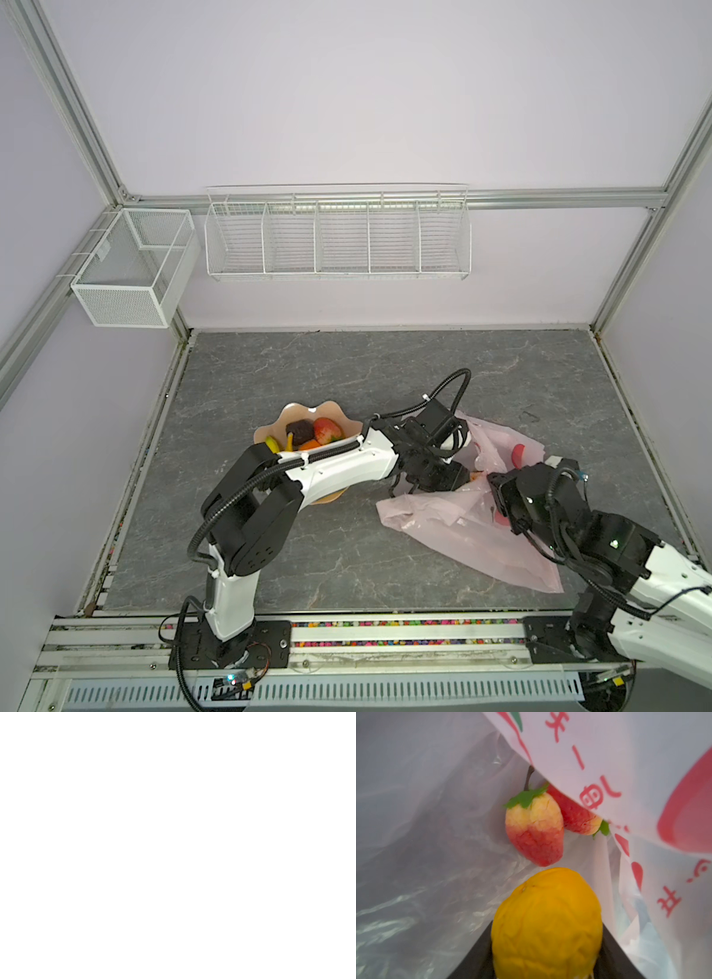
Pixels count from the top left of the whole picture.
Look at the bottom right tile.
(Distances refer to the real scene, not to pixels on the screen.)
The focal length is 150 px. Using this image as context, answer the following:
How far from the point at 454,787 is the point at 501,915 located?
0.107 m

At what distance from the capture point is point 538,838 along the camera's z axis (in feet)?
0.405

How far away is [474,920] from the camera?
0.483ft

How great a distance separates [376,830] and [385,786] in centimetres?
3.0

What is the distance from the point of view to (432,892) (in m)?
0.131

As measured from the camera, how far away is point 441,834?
13.0 cm

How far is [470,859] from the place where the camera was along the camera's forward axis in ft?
0.463

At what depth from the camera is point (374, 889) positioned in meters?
0.116

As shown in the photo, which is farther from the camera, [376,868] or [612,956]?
[376,868]

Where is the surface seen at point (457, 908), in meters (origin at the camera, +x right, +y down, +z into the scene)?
(-0.068, 0.053, 0.140)

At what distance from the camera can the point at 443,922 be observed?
137 millimetres

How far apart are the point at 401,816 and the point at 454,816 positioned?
1.38 inches

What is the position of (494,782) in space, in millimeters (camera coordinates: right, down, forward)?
(-37, -56, 143)

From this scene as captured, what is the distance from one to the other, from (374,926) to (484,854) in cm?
9.0

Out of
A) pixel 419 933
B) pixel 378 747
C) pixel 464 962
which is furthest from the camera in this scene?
pixel 419 933

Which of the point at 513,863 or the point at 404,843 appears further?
the point at 513,863

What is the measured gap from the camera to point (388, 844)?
0.117 m
